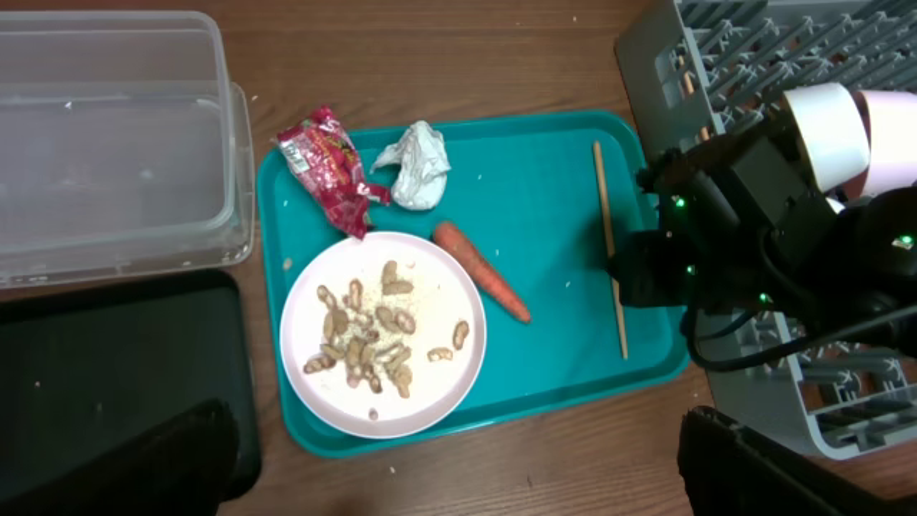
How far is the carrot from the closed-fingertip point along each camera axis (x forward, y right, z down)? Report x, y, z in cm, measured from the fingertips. 35.3, -0.9, -5.4
